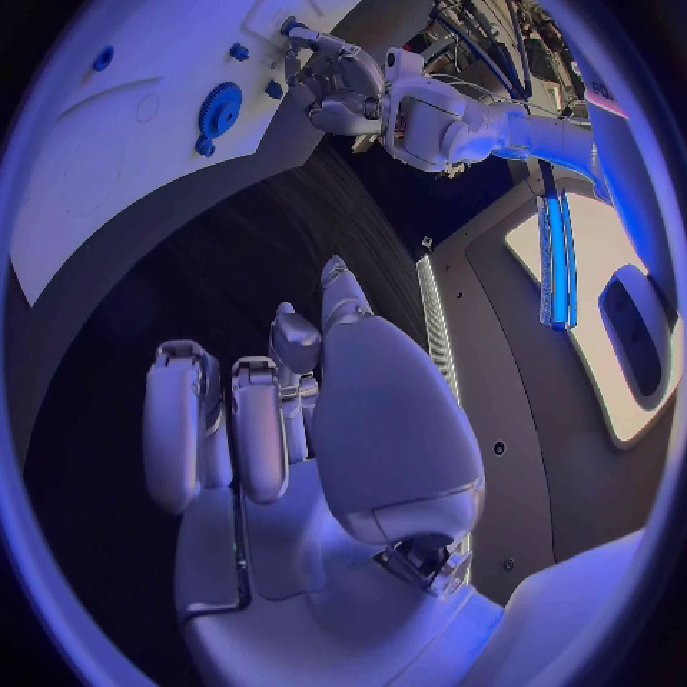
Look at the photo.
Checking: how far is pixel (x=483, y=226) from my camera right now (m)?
1.994
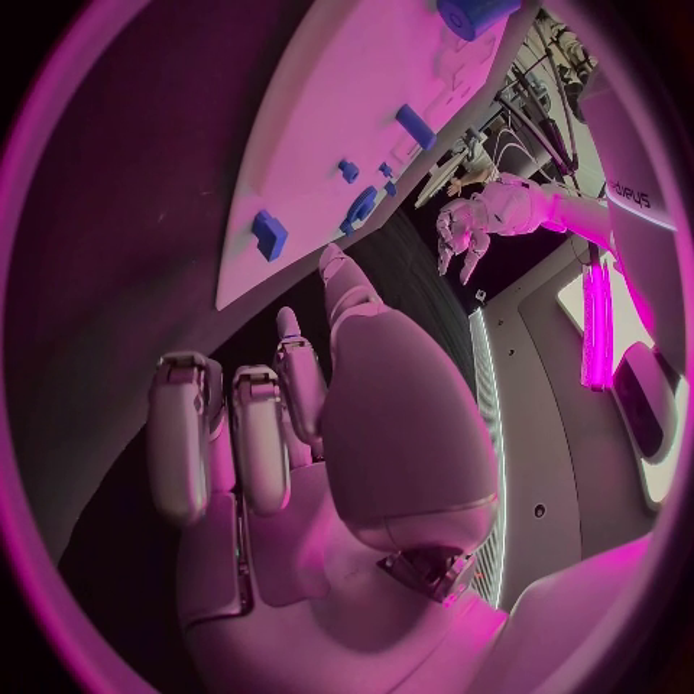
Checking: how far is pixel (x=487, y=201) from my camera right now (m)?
0.287
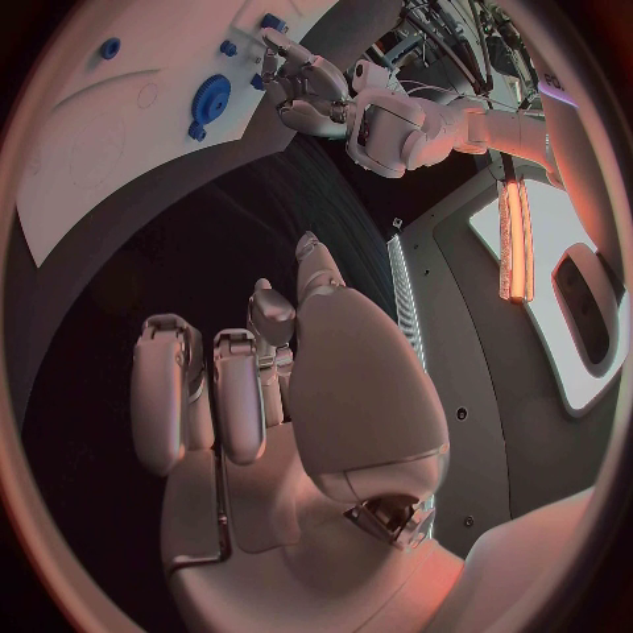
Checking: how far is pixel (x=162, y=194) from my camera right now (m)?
0.187
